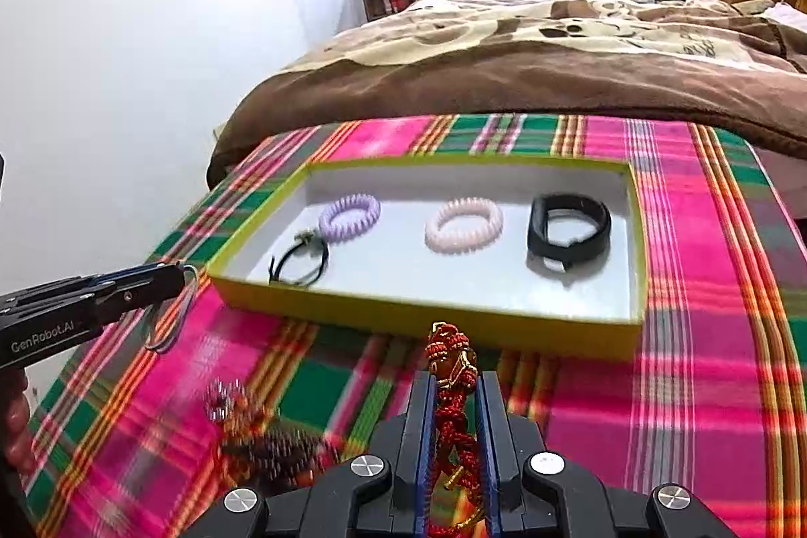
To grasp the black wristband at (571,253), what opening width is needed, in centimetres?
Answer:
5.1
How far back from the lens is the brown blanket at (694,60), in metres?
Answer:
0.720
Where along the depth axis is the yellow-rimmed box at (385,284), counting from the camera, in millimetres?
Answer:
264
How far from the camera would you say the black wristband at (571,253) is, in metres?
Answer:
0.238
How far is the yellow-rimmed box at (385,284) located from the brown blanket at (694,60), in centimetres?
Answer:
90.6
